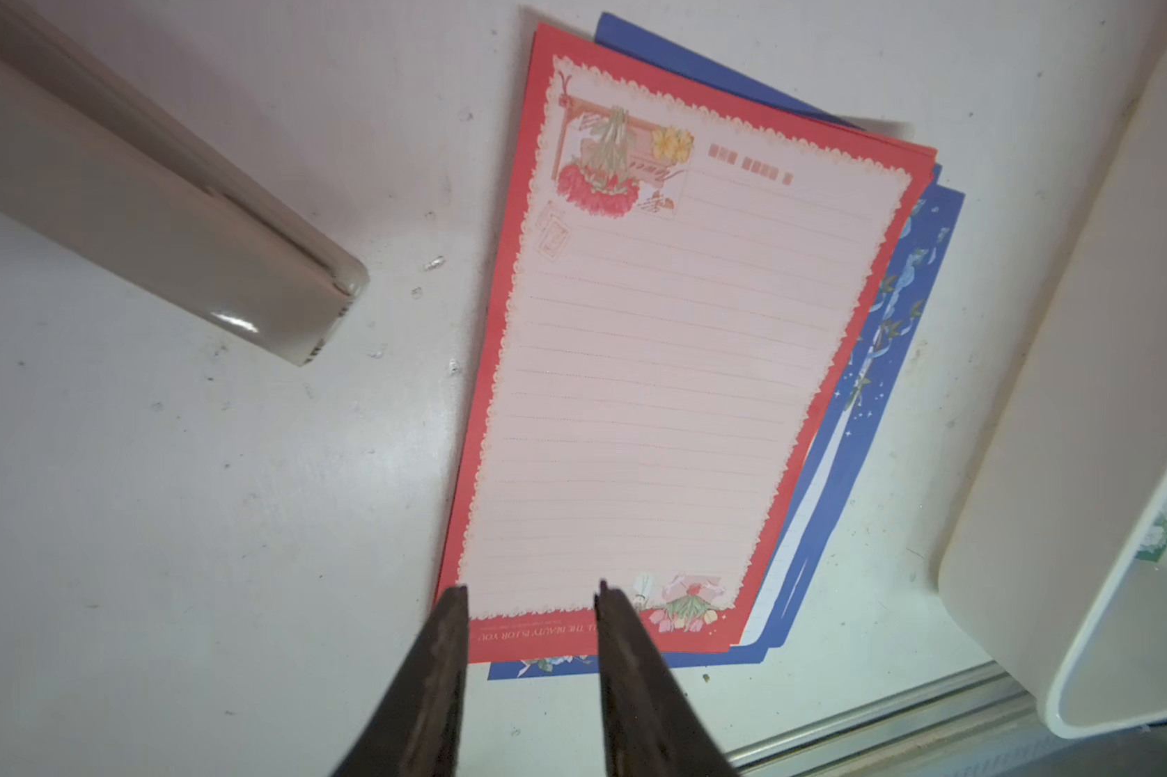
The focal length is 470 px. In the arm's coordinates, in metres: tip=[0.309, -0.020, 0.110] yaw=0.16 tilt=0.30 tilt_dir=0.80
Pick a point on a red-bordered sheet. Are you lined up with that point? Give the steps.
Red-bordered sheet: pixel (668, 375)
Spot straight below the gripper: (471, 414)
Offset right in the image ≈ 0.085 m
Offset up in the image ≈ 0.008 m
Image right, in the arm's axes = (cos(yaw), sin(yaw)) = (cos(0.16), sin(0.16)) = (0.987, 0.159)
Image up, in the arm's axes = (-sin(yaw), cos(yaw)) = (-0.159, 0.987)
Move = offset right * image right + offset up * image up = 0.085 * (0.987, 0.159) + 0.008 * (-0.159, 0.987) = (0.083, 0.021) m
New position = tip + move = (0.309, -0.020) + (0.083, 0.021) = (0.392, 0.001) m
Length of the move = sqrt(0.083^2 + 0.021^2) = 0.086 m
Lined up (within 0.02 m)? 0.086 >= 0.02, so no
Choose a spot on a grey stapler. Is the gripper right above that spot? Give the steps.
Grey stapler: pixel (149, 232)
Spot straight below the gripper: (471, 414)
Offset right in the image ≈ -0.078 m
Offset up in the image ≈ 0.069 m
Image right, in the arm's axes = (cos(yaw), sin(yaw)) = (cos(0.16), sin(0.16)) = (0.987, 0.159)
Image up, in the arm's axes = (-sin(yaw), cos(yaw)) = (-0.159, 0.987)
Move = offset right * image right + offset up * image up = -0.078 * (0.987, 0.159) + 0.069 * (-0.159, 0.987) = (-0.088, 0.056) m
New position = tip + move = (0.309, -0.020) + (-0.088, 0.056) = (0.221, 0.036) m
Length of the move = sqrt((-0.088)^2 + 0.056^2) = 0.104 m
Lined up (within 0.02 m)? 0.104 >= 0.02, so no
